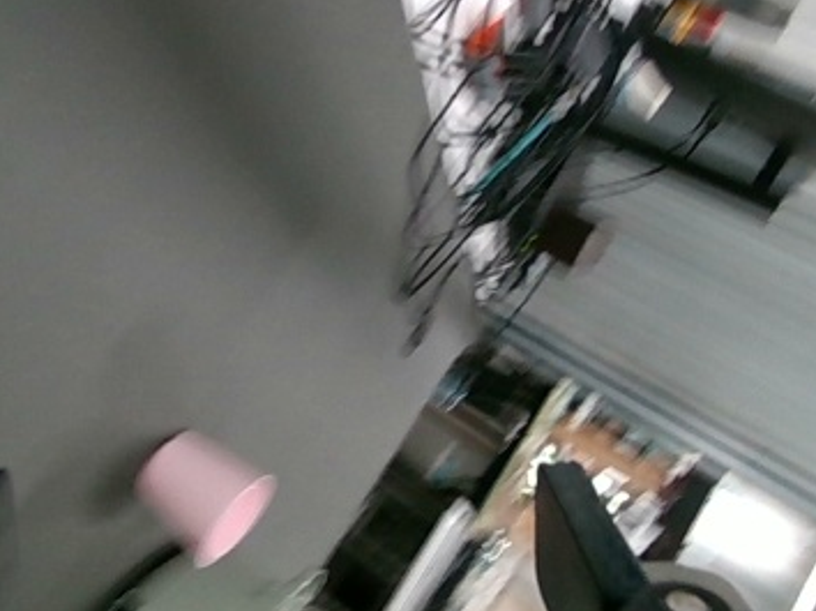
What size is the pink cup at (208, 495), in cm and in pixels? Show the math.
True span ≈ 9.9 cm
Opposite edges: (160, 447), (247, 534)
Apparent span = √((247 − 160)² + (534 − 447)²) = 123 px
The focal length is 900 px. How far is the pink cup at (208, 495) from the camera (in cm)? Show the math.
Distance from the camera = focal length × true span / apparent span = 900 × 9.9 / 123 = 72.4 cm
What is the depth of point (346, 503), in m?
1.315
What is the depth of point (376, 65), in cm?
74.4
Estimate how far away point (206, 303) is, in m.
0.693
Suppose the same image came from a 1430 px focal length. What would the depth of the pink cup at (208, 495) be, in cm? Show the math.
Distance from the camera = focal length × true span / apparent span = 1430 × 9.9 / 123 = 115.1 cm
